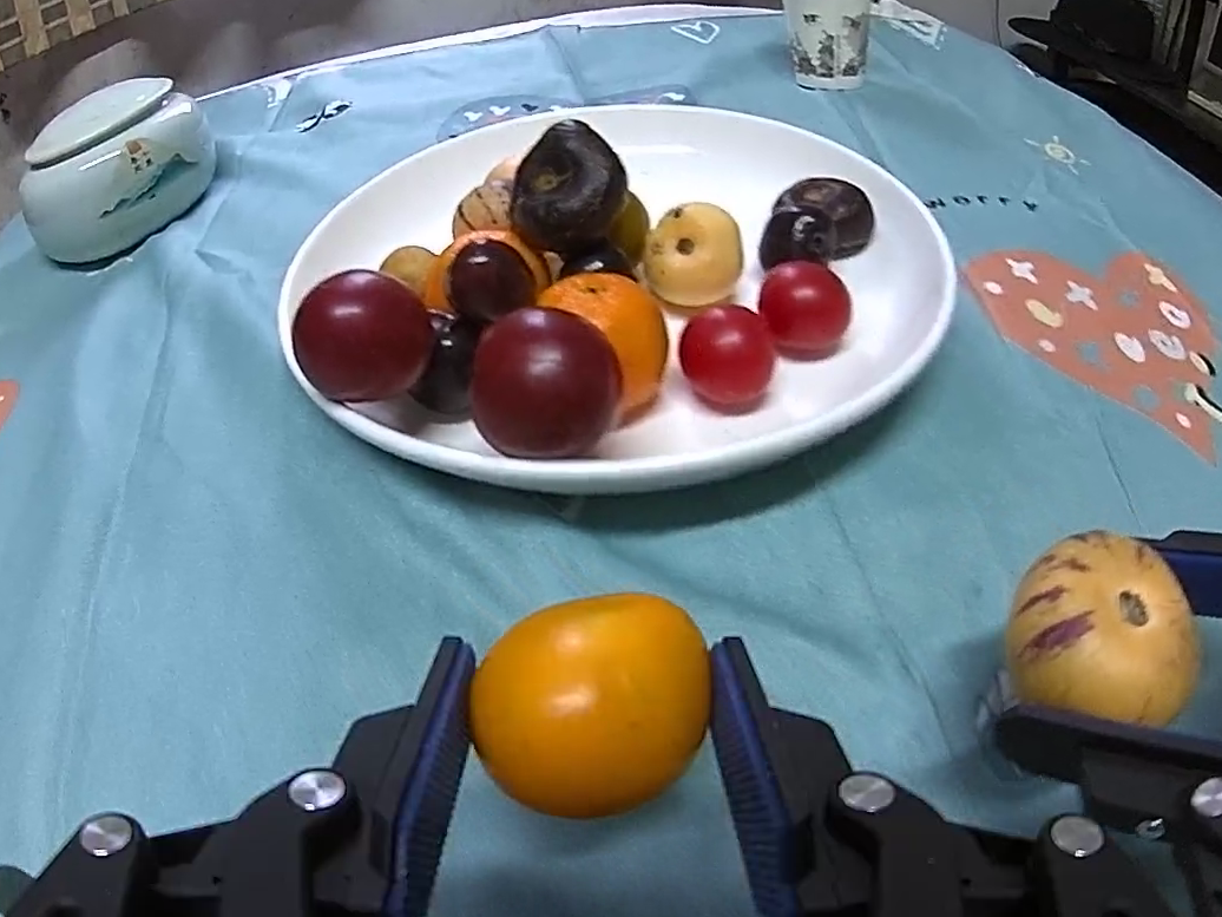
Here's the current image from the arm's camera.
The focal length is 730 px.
Looking at the yellow tomato at pixel (591, 698), would the white oval plate at pixel (683, 154) have to come closer to the camera or go farther from it to end up there? Format: JSON
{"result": "closer"}
Which side of the image would the white oval plate at pixel (683, 154) move toward on its way to the cloth at pixel (185, 575), the left or the right? Format: JSON
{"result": "left"}
When the cloth at pixel (185, 575) is moved to the yellow tomato at pixel (591, 698), does it go right or left in the photo? Format: JSON
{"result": "right"}
To reach the cloth at pixel (185, 575), which is stationary, would the yellow tomato at pixel (591, 698) move closer to the camera or farther from the camera? Format: JSON
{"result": "farther"}
In the displayed image, does the white oval plate at pixel (683, 154) lie down or up relative to the yellow tomato at pixel (591, 698)? Format: JSON
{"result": "up"}
Which way does the cloth at pixel (185, 575) have to go in the picture to reach the white oval plate at pixel (683, 154)? Up or down? Format: JSON
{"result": "up"}
Does the yellow tomato at pixel (591, 698) span less than 3 in in width? Format: JSON
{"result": true}
